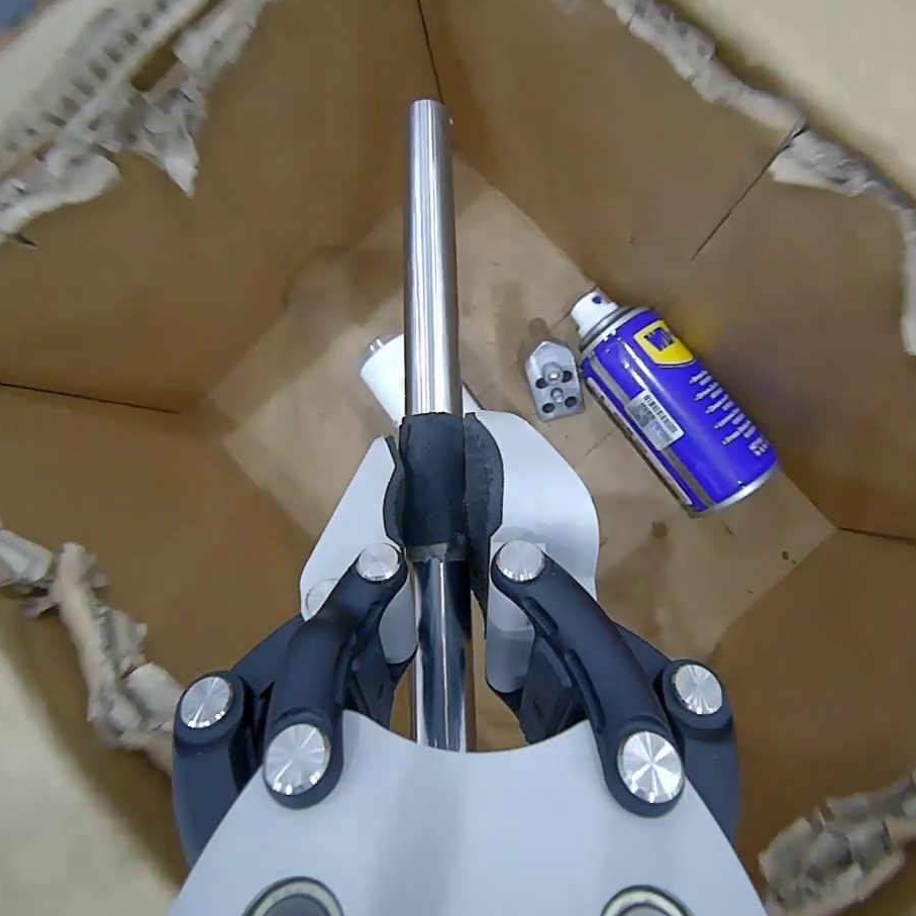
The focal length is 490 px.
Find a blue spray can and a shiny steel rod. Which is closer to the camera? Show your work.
Blue spray can: at (687, 426), depth: about 20.7 cm
Shiny steel rod: at (440, 582), depth: about 11.5 cm
Depths: 11.5 < 20.7
Closer: shiny steel rod
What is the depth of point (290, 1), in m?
0.145
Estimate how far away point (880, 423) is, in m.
0.153
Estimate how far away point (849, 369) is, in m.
0.146
